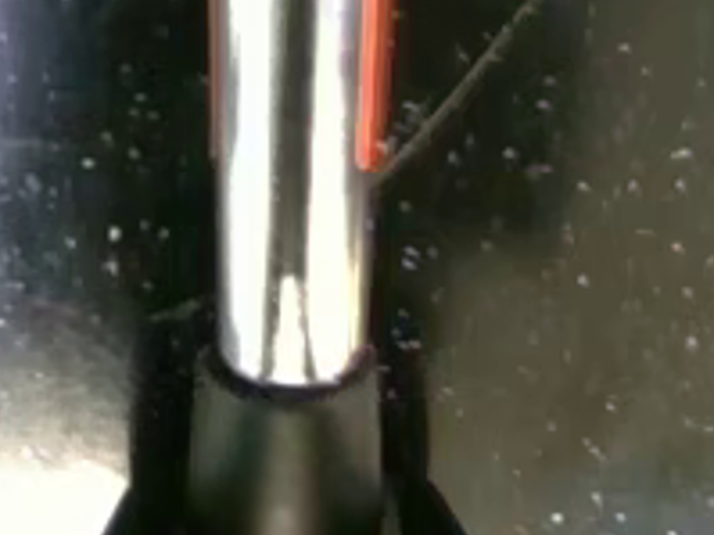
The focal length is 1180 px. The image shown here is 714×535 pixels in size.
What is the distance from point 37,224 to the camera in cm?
8.2

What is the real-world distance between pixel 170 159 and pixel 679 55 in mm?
35

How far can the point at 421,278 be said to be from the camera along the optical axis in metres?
0.087

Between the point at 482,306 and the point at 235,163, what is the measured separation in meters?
0.024

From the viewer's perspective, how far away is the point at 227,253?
80mm

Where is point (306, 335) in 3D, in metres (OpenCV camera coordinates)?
(-0.004, 0.004, 0.081)

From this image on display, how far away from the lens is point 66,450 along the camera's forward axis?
0.304 ft

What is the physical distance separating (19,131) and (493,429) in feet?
0.142

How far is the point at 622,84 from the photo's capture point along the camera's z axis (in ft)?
0.265

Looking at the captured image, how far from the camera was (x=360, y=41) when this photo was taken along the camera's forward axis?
72 millimetres

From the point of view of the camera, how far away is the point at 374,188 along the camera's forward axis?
0.079 m

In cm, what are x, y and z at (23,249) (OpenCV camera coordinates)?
(-2.4, -0.1, 8.3)

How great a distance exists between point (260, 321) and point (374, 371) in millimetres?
10

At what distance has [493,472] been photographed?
0.097 meters

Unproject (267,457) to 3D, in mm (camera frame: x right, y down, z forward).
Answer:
(-6, 13, 84)

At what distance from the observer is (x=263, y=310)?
8.0cm
